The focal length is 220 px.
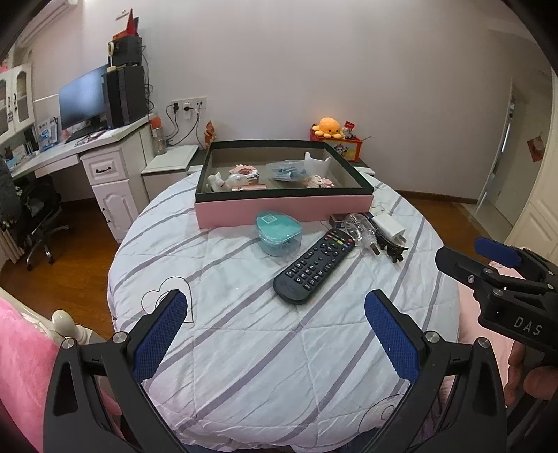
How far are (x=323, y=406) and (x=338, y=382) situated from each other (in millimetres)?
28

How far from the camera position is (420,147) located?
5.133 feet

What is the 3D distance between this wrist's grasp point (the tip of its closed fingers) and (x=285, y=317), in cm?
10.1

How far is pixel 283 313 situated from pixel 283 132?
1.451 metres

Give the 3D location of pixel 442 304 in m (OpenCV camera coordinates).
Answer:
(0.232, 0.103, 0.215)

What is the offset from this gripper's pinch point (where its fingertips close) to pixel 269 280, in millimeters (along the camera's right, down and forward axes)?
(-5, 25, 118)

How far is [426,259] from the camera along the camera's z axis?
0.281m

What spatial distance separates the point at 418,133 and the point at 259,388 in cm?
211.0

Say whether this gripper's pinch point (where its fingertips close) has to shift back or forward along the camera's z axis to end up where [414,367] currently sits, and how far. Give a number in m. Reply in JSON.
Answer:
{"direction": "back", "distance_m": 0.077}

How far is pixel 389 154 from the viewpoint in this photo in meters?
1.604

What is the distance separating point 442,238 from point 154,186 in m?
2.253

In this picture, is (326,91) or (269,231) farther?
(326,91)

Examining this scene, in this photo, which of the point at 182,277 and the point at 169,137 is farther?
the point at 169,137

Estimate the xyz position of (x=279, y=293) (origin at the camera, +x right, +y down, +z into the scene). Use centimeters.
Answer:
(0.6, 7.0, 22.7)

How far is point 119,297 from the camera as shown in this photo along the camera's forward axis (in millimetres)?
207

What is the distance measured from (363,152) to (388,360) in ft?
5.669

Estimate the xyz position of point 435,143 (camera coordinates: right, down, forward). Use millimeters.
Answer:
(1575, -842, 1524)

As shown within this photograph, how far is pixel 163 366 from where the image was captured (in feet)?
0.516

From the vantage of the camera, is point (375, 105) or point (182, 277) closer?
point (182, 277)

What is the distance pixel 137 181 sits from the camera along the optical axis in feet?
3.484

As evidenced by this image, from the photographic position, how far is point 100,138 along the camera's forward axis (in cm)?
76.9

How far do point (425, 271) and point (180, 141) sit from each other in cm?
159.0

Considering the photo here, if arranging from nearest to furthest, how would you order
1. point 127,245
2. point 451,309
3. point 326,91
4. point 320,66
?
1. point 451,309
2. point 127,245
3. point 320,66
4. point 326,91

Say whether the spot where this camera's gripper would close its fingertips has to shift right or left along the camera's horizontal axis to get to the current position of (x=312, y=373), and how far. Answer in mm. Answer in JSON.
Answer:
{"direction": "right", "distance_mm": 36}

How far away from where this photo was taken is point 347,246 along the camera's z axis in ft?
0.960

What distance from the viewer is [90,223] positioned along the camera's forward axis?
1339 millimetres

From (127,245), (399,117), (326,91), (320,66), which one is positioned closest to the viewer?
(127,245)
